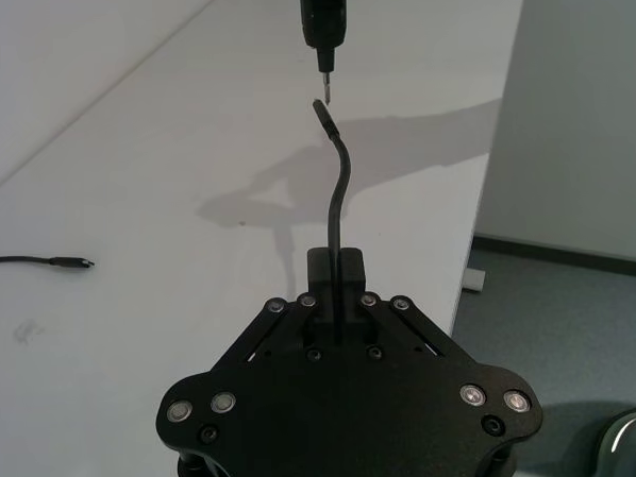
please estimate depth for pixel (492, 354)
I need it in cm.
101.8 centimetres or so.
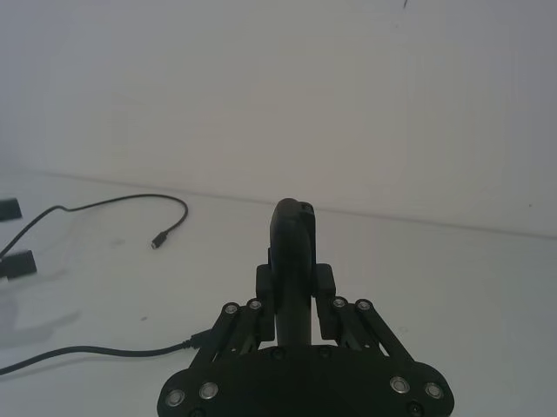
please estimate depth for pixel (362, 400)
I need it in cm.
9.5 centimetres or so.
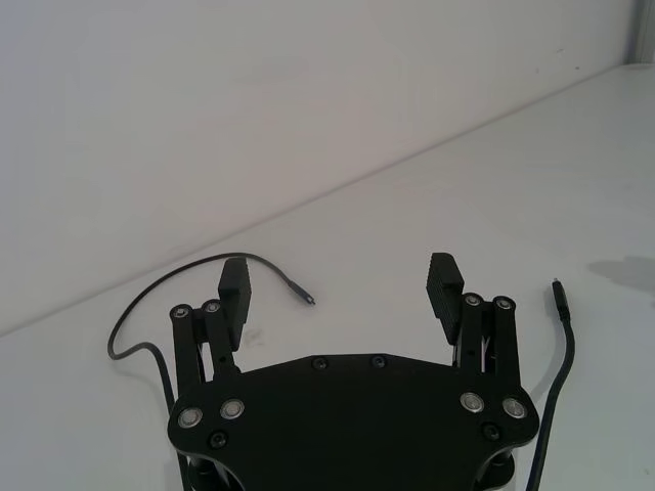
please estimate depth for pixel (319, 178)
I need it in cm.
59.7 centimetres or so.
